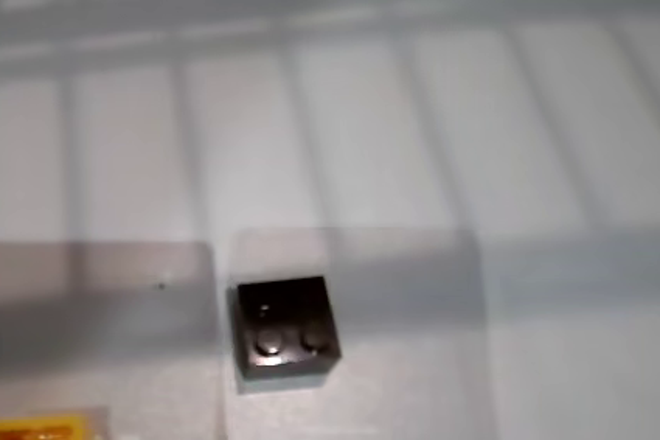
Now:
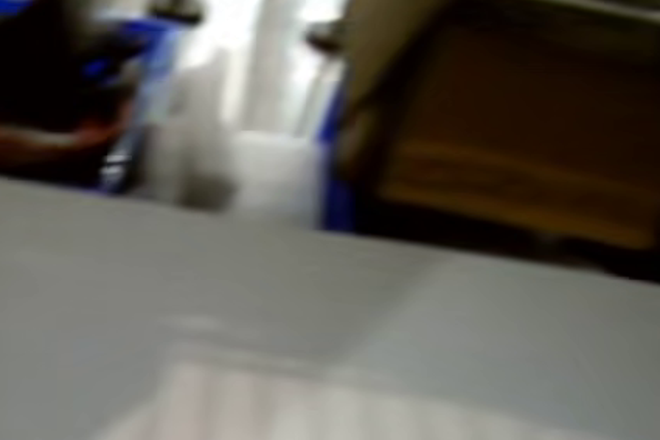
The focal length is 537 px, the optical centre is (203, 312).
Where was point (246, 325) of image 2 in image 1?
[67, 57]
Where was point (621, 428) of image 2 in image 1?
out of view
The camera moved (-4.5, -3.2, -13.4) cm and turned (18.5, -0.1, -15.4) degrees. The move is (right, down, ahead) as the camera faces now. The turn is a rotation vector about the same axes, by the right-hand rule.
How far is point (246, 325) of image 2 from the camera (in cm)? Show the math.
Same point in image 1: (67, 57)
Lens distortion: small
With the camera's turn undone = (67, 57) rotated by (-18.5, 0.1, 15.4) degrees = (125, 222)
Parallax in x = 125 - 246 = -121 px
Pixels from centre = 125 - 203 = -78 px
Depth = (focal length * move right - pixels from centre * move ahead) / parallax = (537 * (-4.5) - (-78) * (-13.4)) / (-121) = (-2416.5 - 1045.2) / (-121) = -3461.7 / (-121) = 28.6 cm
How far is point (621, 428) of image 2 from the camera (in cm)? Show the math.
Same point in image 1: out of view, so can't triangulate
Estimated depth ~ 26.0 cm
